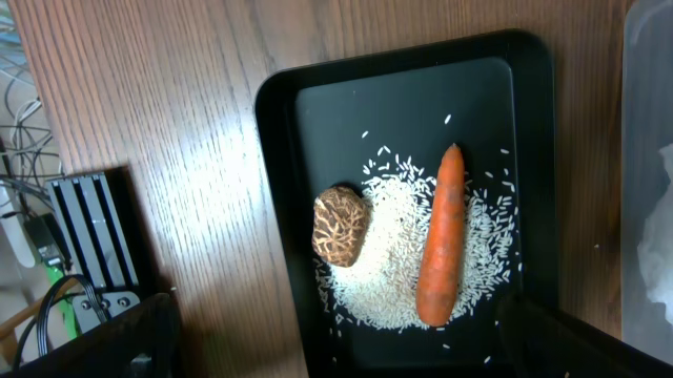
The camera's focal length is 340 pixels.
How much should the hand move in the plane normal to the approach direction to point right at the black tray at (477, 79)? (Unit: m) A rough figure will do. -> 0.10 m right and 0.04 m up
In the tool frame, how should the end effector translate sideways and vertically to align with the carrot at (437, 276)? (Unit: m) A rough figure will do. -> 0.07 m right and 0.10 m down
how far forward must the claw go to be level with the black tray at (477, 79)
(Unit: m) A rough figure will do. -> around 0.18 m
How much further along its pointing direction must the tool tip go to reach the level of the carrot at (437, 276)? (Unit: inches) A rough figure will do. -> around 5 in
